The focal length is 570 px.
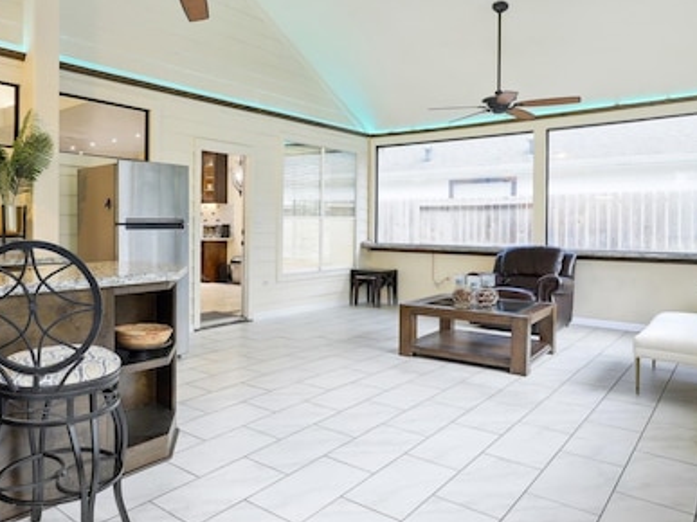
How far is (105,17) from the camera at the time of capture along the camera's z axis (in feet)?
16.2

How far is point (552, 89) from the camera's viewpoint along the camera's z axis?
6.81 meters

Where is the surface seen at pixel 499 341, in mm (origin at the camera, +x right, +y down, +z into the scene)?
(1354, 728, 5600)

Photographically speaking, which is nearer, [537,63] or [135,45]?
[135,45]

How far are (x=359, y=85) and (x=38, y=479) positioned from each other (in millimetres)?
6391

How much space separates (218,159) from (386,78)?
412 cm

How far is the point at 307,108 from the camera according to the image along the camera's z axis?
7.46 m

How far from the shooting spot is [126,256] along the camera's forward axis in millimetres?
4503

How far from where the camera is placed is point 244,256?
6745 mm

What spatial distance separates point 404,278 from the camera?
8.38 meters

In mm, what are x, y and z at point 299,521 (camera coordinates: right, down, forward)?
(-209, 1043, 2344)

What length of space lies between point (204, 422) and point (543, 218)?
5386 mm

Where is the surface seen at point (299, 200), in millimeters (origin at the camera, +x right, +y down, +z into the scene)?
(-678, -815, 7593)

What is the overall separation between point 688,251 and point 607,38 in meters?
2.47

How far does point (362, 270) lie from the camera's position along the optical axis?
8.32 meters

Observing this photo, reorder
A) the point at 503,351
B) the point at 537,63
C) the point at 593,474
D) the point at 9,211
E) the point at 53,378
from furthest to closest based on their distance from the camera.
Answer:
the point at 537,63
the point at 503,351
the point at 9,211
the point at 593,474
the point at 53,378

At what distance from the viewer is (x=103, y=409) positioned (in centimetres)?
190

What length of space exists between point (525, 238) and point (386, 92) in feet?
8.43

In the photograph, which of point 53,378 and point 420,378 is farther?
point 420,378

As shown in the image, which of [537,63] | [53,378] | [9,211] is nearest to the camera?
[53,378]

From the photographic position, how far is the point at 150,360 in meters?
2.65

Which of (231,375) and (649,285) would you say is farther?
(649,285)

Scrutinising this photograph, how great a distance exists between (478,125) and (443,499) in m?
6.06
